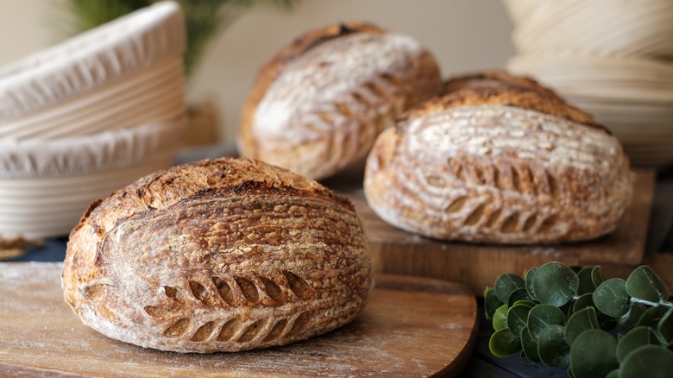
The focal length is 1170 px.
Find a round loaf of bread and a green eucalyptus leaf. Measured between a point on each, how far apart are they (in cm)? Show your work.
Round loaf of bread: at (217, 259), depth ≈ 84.5 cm
Green eucalyptus leaf: at (555, 284), depth ≈ 80.7 cm
Gap in the image plane ≈ 23.8 cm
Depth gap = 84.5 - 80.7 = 3.8 cm
Distance = sqrt(gap in the image plane^2 + depth gap^2) = sqrt(23.8^2 + 3.8^2) = 24.1 cm
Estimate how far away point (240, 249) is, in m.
0.851
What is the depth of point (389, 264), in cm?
107.5
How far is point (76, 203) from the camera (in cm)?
122.6
